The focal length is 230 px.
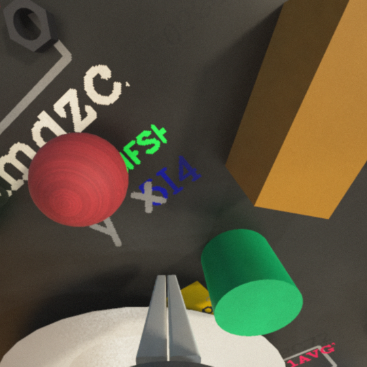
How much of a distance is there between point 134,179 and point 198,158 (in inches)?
1.49

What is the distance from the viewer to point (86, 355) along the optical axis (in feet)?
0.634

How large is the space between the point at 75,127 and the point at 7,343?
0.676ft

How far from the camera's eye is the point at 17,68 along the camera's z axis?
9.6 centimetres

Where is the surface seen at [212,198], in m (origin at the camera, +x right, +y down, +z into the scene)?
(0.017, 0.009, 0.139)

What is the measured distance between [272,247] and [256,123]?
0.096 metres

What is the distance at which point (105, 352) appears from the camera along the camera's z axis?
7.63 inches

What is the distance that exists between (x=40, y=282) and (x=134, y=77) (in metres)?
0.154

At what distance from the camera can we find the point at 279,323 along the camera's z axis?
135 millimetres

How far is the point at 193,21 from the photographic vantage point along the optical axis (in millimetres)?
98

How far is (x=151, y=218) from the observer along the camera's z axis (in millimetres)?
141

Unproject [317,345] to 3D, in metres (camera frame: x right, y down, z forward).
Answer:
(0.125, 0.152, 0.225)

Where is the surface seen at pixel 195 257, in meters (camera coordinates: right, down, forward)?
(0.008, 0.051, 0.159)

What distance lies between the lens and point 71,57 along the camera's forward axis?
0.097 metres

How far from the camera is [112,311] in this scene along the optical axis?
0.494 feet

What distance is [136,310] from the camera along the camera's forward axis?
0.501ft
